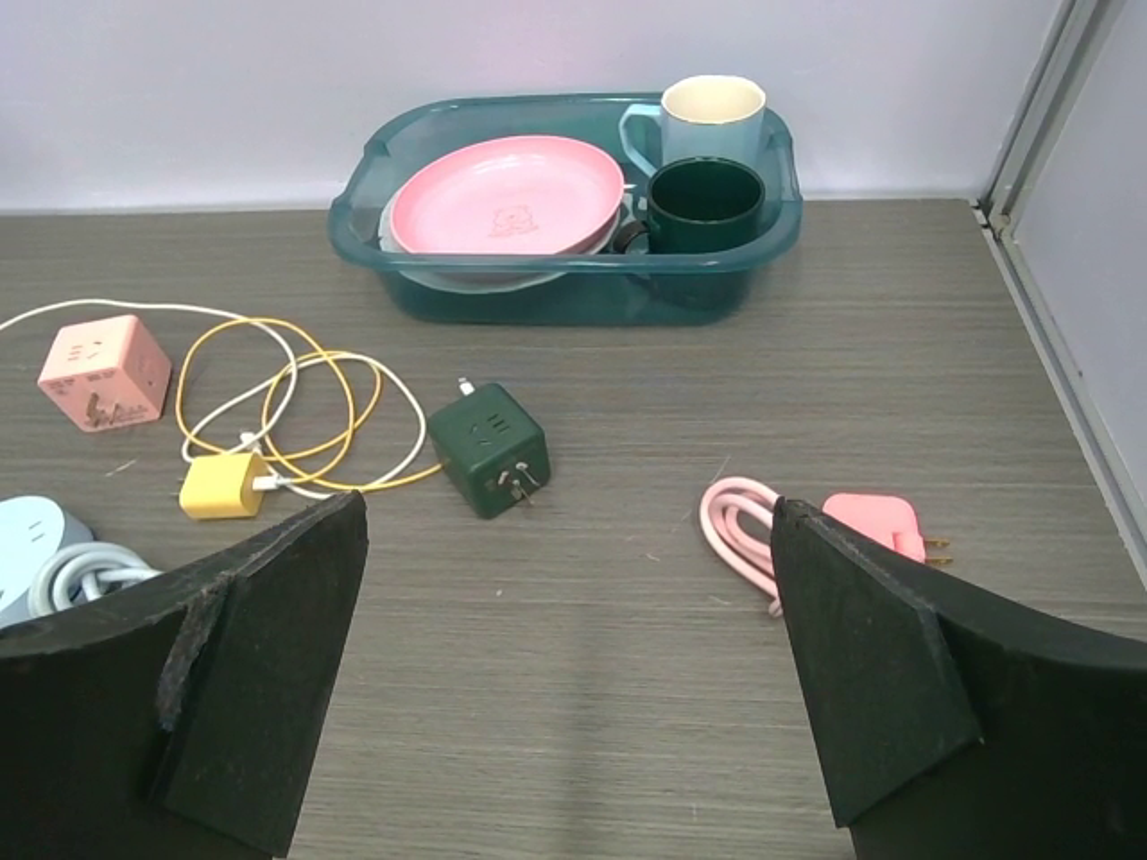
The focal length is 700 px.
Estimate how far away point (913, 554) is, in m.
0.401
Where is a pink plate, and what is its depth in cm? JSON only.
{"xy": [508, 192], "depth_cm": 62.6}
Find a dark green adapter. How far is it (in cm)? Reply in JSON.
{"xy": [488, 454], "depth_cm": 42.0}
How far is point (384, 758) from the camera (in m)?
0.369
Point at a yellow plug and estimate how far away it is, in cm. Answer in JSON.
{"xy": [221, 484], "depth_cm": 45.7}
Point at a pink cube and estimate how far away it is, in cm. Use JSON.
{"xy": [103, 371], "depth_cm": 49.3}
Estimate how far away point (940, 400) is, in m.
0.492
